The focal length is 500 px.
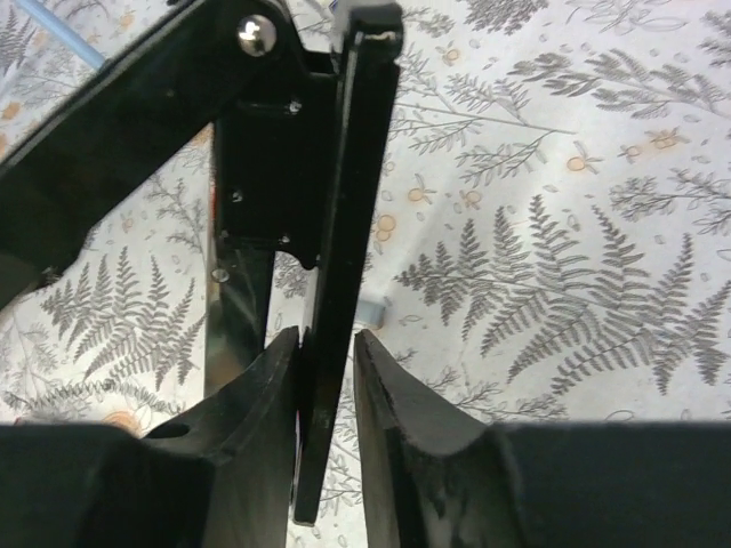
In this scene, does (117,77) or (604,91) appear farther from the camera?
(604,91)

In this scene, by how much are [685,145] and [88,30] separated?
49.0 centimetres

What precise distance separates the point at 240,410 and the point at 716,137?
27.9cm

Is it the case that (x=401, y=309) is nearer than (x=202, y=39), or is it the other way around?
(x=202, y=39)

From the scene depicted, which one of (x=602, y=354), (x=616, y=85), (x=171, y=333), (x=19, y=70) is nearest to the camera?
(x=602, y=354)

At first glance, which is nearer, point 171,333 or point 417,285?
point 417,285

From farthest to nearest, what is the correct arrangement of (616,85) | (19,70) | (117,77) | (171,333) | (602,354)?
(19,70) > (171,333) > (616,85) > (602,354) > (117,77)

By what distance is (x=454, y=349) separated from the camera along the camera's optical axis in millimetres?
268

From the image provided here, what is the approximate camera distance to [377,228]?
30.1 centimetres

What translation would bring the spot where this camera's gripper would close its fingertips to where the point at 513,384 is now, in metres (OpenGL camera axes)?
(0.086, -0.036, -0.106)

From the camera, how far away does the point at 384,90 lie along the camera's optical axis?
0.09 meters

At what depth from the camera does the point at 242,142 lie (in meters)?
0.11

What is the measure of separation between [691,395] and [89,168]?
0.838 feet

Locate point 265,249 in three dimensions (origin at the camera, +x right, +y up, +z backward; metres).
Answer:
(-0.025, 0.006, -0.123)

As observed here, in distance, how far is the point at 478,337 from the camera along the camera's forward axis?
0.873 ft

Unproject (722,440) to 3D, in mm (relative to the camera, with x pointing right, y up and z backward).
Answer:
(24, -11, -35)

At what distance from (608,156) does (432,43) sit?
0.438 feet

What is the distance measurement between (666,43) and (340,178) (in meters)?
0.27

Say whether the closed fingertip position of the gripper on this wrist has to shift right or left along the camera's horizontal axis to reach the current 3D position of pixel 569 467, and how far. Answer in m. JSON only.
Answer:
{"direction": "right", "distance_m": 0.025}

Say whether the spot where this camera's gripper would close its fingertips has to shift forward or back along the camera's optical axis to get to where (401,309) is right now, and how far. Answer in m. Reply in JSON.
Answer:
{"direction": "forward", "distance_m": 0.134}

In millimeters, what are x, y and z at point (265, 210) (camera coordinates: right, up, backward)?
(-24, 15, -117)

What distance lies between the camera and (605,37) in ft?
0.95

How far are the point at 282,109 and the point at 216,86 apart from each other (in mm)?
15

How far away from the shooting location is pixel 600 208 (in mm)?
266

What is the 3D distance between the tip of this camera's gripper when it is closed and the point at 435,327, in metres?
0.14

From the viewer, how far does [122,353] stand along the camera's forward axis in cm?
33.4

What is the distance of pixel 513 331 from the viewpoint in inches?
10.30
